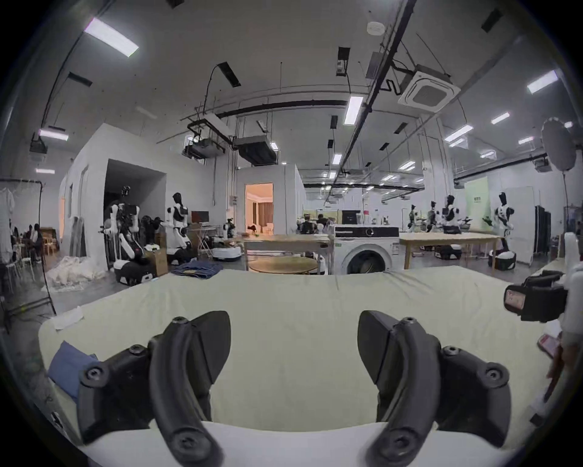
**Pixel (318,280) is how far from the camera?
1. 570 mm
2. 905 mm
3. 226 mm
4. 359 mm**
2

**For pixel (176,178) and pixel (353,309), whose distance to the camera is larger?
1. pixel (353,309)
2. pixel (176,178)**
2

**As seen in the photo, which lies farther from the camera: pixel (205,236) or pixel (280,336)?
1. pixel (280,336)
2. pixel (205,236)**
2

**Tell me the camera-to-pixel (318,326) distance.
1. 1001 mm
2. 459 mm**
2

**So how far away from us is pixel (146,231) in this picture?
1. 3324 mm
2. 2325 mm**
1

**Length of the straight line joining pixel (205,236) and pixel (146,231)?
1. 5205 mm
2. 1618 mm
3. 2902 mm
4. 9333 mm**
2

